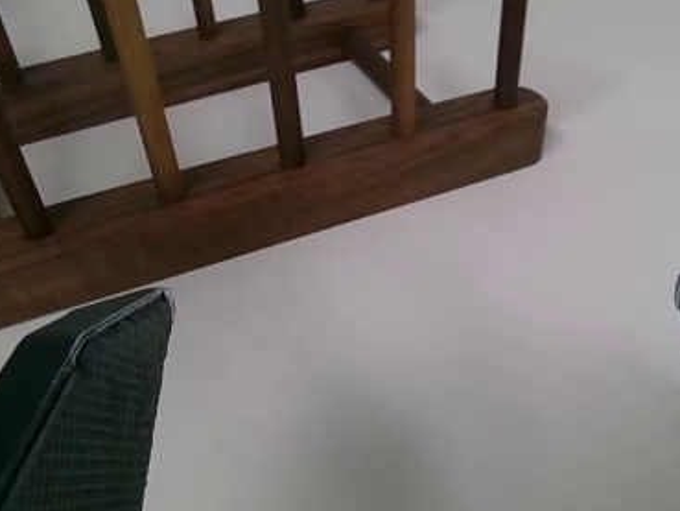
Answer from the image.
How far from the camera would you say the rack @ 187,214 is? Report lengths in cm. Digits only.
21.0
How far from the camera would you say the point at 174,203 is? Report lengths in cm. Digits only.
21.1
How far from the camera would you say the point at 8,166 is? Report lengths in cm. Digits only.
18.8
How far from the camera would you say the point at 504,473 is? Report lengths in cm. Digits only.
15.4
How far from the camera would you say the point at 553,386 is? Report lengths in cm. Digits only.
16.7
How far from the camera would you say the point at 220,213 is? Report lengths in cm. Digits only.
21.2
